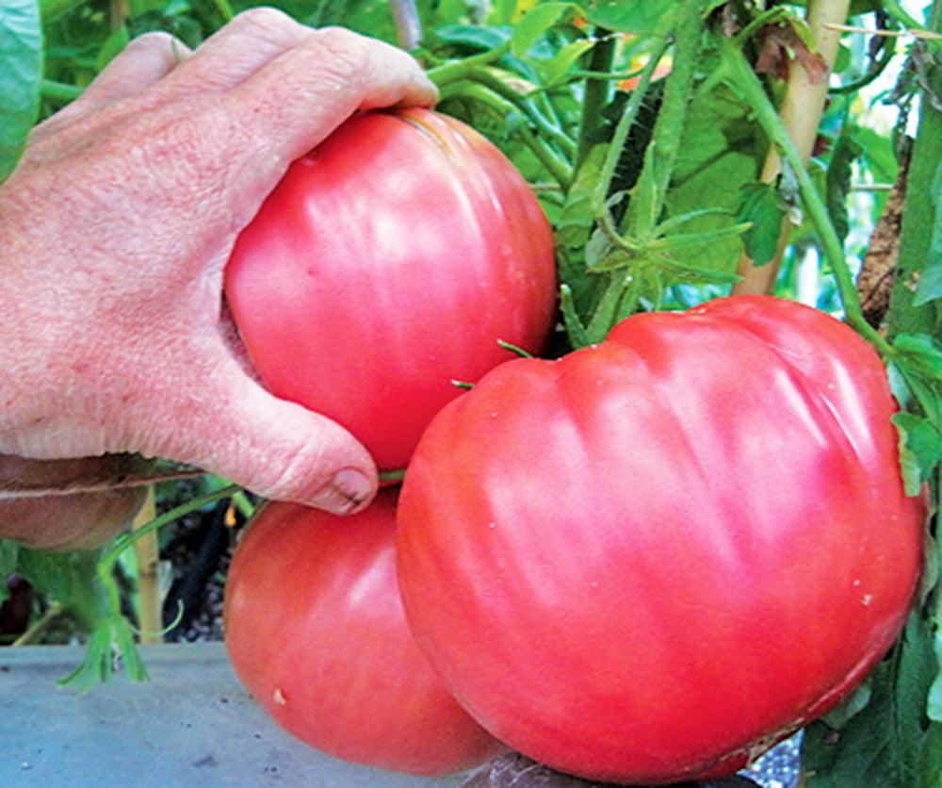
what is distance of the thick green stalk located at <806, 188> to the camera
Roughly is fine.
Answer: 45 cm.
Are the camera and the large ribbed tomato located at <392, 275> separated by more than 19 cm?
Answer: Yes.
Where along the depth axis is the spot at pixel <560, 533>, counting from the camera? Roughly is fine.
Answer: 39 cm.
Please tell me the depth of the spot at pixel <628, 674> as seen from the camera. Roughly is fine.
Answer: 39 cm.
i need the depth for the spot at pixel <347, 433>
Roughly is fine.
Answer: 45 cm.
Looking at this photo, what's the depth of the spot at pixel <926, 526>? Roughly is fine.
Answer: 41 cm.
